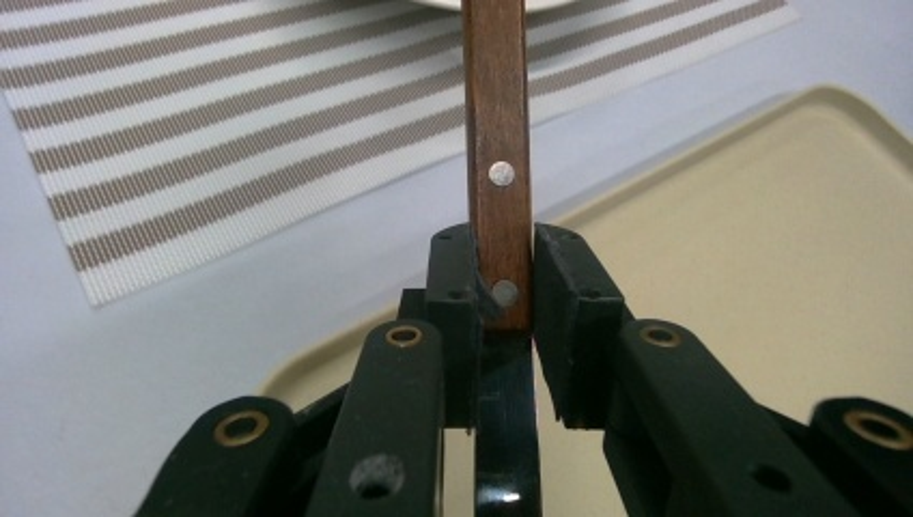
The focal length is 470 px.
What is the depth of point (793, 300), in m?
0.218
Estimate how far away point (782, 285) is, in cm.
22.0
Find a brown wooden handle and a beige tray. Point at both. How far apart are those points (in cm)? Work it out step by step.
Brown wooden handle: pixel (489, 121), depth ≈ 10.4 cm
Beige tray: pixel (752, 240), depth ≈ 22.8 cm
Gap across the image ≈ 14.0 cm
Depth gap = 22.8 - 10.4 = 12.4 cm
Total distance = sqrt(gap across the image^2 + depth gap^2) = sqrt(14.0^2 + 12.4^2) = 18.7 cm
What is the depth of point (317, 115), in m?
0.212
